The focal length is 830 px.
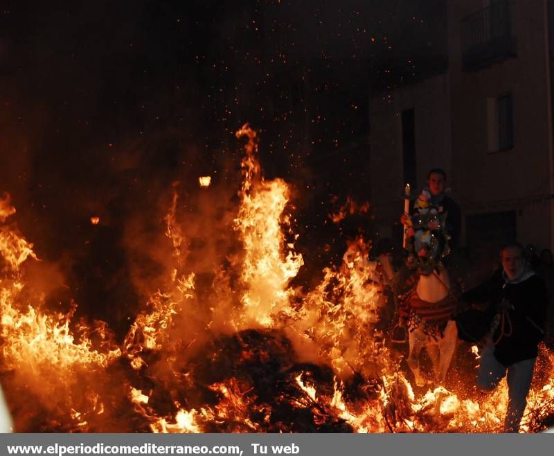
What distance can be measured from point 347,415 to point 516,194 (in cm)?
1294

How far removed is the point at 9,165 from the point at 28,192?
1.49 feet

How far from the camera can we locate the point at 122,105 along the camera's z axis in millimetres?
12633

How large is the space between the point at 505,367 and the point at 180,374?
2970 mm

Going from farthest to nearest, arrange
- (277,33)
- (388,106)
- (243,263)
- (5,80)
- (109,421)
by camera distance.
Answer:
(388,106) → (277,33) → (5,80) → (243,263) → (109,421)

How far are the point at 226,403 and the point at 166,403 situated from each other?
0.55 meters

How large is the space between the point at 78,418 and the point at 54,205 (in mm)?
4777

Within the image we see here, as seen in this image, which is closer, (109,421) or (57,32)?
(109,421)

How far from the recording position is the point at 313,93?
70.5ft

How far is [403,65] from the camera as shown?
22.2m

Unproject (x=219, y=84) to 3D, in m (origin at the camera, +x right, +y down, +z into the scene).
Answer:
(-1.01, -2.56, 14.80)

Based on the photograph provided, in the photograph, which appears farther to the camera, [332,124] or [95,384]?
[332,124]

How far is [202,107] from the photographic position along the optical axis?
14078 millimetres

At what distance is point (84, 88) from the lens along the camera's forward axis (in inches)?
480

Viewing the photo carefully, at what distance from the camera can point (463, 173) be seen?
2069 centimetres

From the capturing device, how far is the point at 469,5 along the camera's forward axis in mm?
20297

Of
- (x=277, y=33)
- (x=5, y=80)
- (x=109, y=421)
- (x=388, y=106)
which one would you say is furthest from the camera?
(x=388, y=106)

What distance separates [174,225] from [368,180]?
14762 millimetres

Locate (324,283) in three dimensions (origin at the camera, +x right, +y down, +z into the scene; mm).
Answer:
(502, 587, 8828)

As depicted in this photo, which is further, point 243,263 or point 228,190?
point 228,190

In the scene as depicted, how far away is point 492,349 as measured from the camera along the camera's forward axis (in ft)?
22.1

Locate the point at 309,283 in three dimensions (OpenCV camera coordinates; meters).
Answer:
(0.47, 0.79, 11.93)

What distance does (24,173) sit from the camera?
11.2 metres
